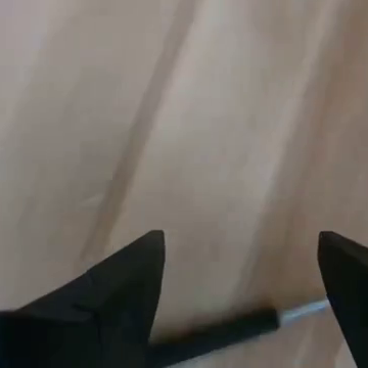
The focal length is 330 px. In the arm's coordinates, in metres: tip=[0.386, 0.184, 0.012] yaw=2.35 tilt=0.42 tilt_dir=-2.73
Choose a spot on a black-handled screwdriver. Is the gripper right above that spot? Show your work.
Black-handled screwdriver: pixel (236, 329)
Going straight down, the gripper lands at: (234, 237)
Gap right in the picture ~ 0.000 m
Gap up in the picture ~ -0.034 m
Picture right, in the arm's axes = (cos(yaw), sin(yaw)) = (cos(2.35), sin(2.35)) = (-0.703, 0.711)
Picture up, in the arm's axes = (-sin(yaw), cos(yaw)) = (-0.711, -0.703)
Move = gap right * picture right + gap up * picture up = 0.000 * (-0.703, 0.711) + (-0.034) * (-0.711, -0.703) = (0.024, 0.024) m
Target = tip + move = (0.386, 0.184) + (0.024, 0.024) = (0.410, 0.208) m
Distance to move = sqrt(0.024**2 + 0.024**2) = 0.034 m
Lined up (within 0.02 m)? 0.034 >= 0.02, so no
